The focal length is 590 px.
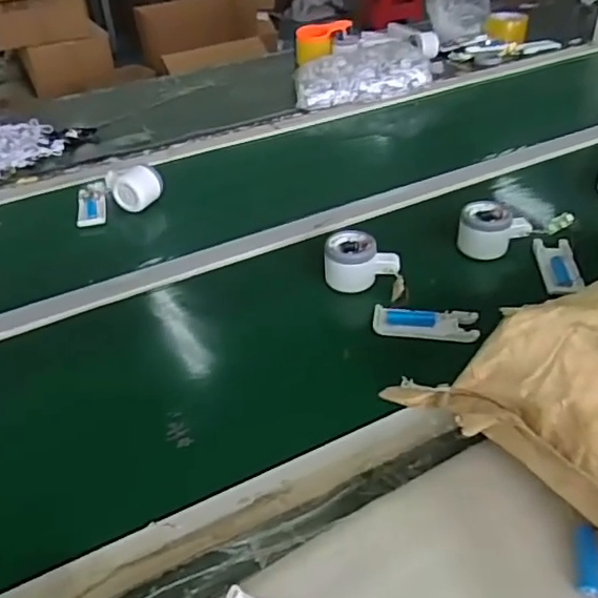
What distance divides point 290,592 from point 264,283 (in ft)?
1.30

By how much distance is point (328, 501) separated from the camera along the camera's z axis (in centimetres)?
47.1

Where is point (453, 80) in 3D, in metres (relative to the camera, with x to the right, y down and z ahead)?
(0.329, -0.468, 1.272)

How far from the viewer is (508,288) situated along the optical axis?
764 mm

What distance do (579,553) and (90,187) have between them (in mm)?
780

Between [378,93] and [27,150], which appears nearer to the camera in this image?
[27,150]

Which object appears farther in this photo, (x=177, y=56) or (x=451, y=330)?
(x=177, y=56)

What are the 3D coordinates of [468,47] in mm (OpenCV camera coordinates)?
(378, -563, 1332)

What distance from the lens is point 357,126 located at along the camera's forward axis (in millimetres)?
1160

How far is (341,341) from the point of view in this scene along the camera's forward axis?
710 mm

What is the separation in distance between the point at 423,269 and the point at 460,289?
0.07 metres

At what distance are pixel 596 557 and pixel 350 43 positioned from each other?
118.7 cm

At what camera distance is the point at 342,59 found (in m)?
1.19

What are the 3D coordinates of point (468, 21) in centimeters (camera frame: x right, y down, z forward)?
(41.0, -67.6, 144.4)

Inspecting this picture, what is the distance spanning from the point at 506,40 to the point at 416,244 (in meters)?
0.94

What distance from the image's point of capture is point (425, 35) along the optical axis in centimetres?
133.5

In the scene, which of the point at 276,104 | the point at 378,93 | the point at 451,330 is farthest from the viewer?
the point at 276,104

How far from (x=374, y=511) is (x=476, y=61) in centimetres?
115.7

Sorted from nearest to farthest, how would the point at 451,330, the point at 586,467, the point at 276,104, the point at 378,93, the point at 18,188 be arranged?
the point at 586,467 → the point at 451,330 → the point at 18,188 → the point at 378,93 → the point at 276,104

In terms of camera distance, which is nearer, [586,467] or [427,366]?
[586,467]

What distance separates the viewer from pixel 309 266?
70.7 cm

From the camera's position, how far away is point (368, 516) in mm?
460

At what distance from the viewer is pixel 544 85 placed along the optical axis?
1295mm
